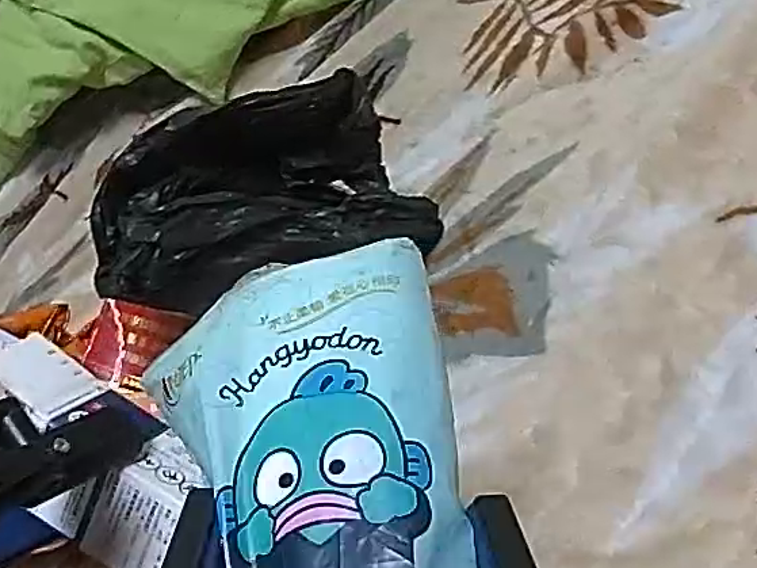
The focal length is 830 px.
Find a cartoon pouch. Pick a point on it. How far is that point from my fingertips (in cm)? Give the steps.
Where the fingertips would meet: pixel (348, 523), depth ≈ 12.9 cm
Cartoon pouch: pixel (306, 389), depth ≈ 11.3 cm
Forward = object depth − fingertip depth = 11.3 − 12.9 = -1.6 cm
Right of the fingertips ≈ -0.6 cm
Down from the fingertips ≈ -2.3 cm
Total distance = √(forward² + right² + down²) = √((-1.6)² + (-0.6)² + (-2.3)²) = 2.9 cm
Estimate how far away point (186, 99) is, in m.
0.653
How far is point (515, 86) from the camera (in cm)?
38.6
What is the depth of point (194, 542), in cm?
10.2
